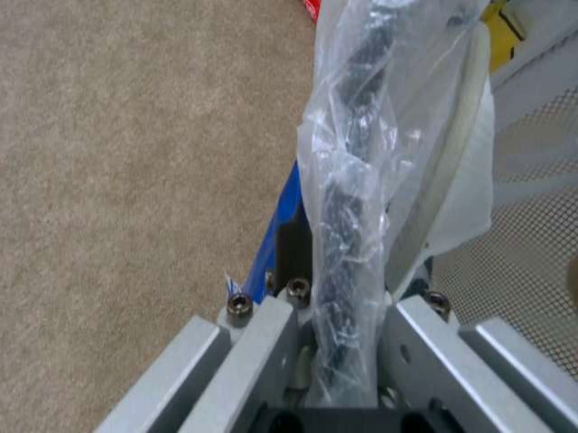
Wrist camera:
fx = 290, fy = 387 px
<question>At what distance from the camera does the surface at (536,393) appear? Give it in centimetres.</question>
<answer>Its depth is about 6.3 centimetres.</answer>
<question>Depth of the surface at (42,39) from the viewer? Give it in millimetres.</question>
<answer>482 millimetres.</answer>
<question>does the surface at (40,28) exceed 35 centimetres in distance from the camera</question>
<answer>Yes.</answer>
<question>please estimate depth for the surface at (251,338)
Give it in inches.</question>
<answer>3.0 inches or so.</answer>
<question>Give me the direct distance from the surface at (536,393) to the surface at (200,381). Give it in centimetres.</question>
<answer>Roughly 7.5 centimetres.</answer>
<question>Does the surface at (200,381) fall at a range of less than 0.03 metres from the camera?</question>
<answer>No.</answer>
